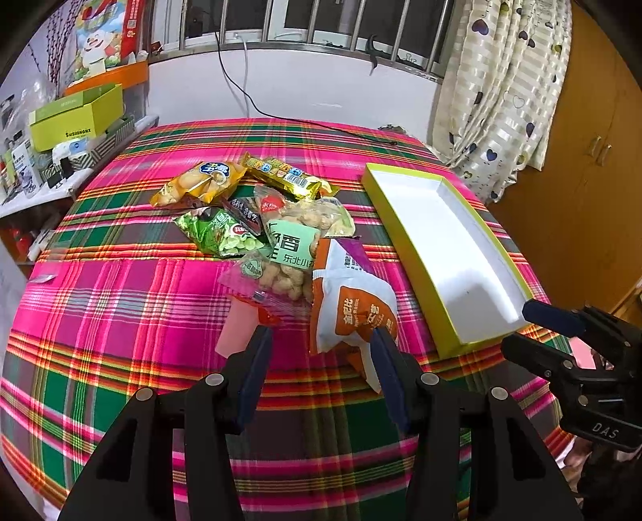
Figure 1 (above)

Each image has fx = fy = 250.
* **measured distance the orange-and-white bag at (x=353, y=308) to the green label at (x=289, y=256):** 67 millimeters
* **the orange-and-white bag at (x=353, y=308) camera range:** 137 millimeters
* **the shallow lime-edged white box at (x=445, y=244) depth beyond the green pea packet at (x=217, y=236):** 80 millimeters
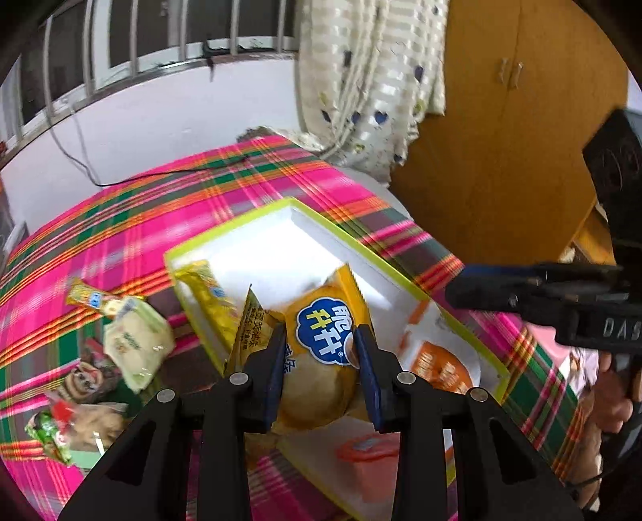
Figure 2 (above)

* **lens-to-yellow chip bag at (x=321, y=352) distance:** 103 millimeters
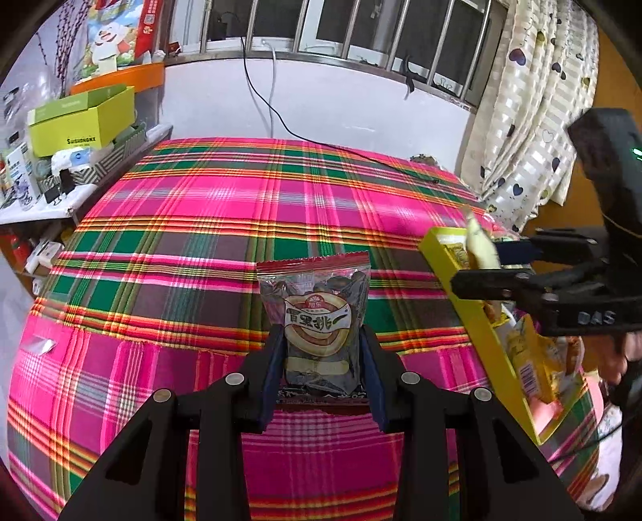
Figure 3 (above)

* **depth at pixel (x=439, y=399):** 64 millimeters
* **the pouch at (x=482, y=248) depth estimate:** 122 millimeters
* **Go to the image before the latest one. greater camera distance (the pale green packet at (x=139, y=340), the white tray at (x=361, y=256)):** the white tray
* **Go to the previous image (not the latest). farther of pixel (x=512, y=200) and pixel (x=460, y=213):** pixel (x=460, y=213)
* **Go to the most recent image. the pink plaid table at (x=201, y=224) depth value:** 261 millimeters
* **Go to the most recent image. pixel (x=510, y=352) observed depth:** 171 millimeters
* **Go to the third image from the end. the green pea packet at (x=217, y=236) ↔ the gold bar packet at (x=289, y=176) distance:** 130 millimeters
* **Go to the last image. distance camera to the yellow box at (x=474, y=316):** 209 millimeters
